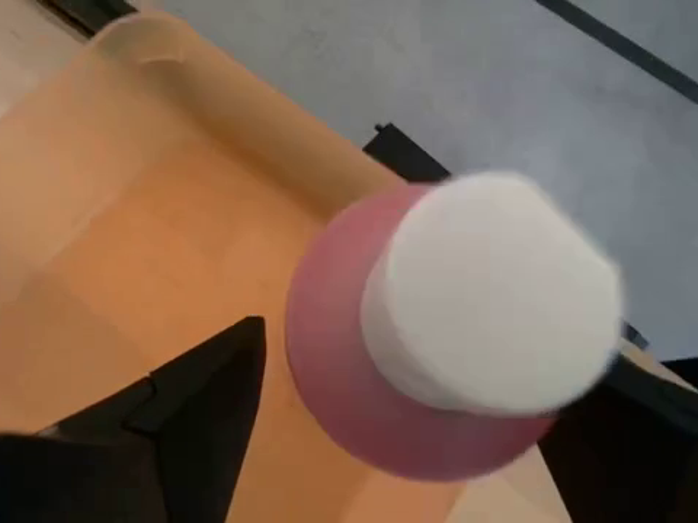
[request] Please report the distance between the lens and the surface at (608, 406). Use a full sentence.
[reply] The surface at (608, 406) appears at a camera distance of 72 millimetres.
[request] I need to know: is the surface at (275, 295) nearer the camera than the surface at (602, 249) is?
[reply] Yes
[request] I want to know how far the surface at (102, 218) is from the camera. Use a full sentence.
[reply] The surface at (102, 218) appears at a camera distance of 213 millimetres.
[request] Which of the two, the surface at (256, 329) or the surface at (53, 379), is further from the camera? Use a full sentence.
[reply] Of the surface at (256, 329) and the surface at (53, 379), the more remote from the camera is the surface at (53, 379).
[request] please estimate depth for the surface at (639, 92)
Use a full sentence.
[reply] From the viewpoint of this photo, the surface at (639, 92) is 1333 millimetres away.
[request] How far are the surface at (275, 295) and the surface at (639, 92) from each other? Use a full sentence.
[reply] The actual distance between the surface at (275, 295) and the surface at (639, 92) is close to 1497 millimetres.
